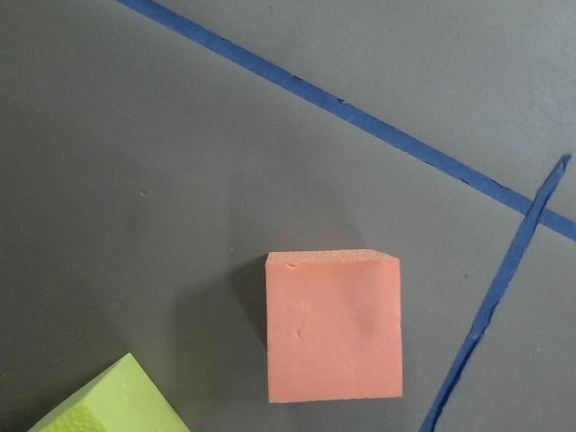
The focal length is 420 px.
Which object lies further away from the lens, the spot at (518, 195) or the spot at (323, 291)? The spot at (518, 195) sits farther back.
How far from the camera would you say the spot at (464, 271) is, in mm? Maybe 248 mm.
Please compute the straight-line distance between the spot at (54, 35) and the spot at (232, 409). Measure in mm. I'd say 239 mm.
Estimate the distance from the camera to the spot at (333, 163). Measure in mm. Roughly 246 mm.
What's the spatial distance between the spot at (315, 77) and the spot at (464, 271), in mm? Just about 144 mm.
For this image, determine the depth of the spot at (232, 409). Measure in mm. I'd estimate 242 mm.
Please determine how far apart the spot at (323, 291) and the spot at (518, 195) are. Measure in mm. 146 mm
